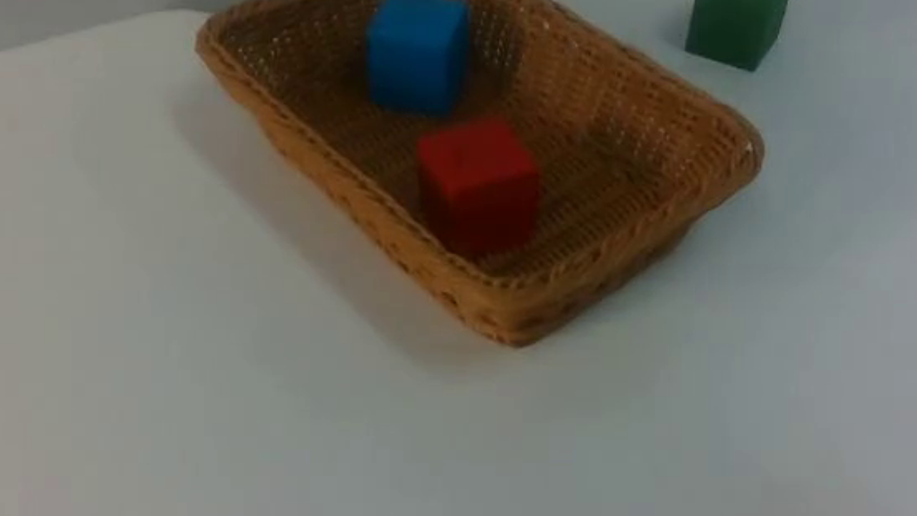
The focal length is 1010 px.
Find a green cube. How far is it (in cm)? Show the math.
Position in the image: (740, 9)
Edge pixels: (695, 0), (781, 24)
Apparent size = sqrt((781 - 695)^2 + (24 - 0)^2) = 89 px
Actual size: about 5.9 cm
Distance from the camera = focal length * actual size / apparent size = 1010 * 5.9 / 89 = 67.0 cm
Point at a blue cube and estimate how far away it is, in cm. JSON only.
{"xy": [418, 48], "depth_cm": 59.0}
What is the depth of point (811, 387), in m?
0.506
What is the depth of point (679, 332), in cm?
52.8
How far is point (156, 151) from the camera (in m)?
0.618
